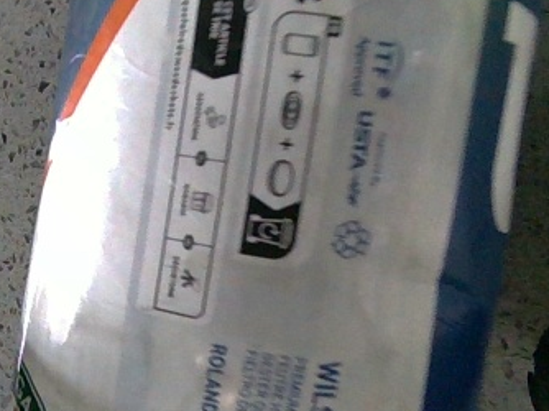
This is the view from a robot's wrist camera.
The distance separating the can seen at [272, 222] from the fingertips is 4 cm.
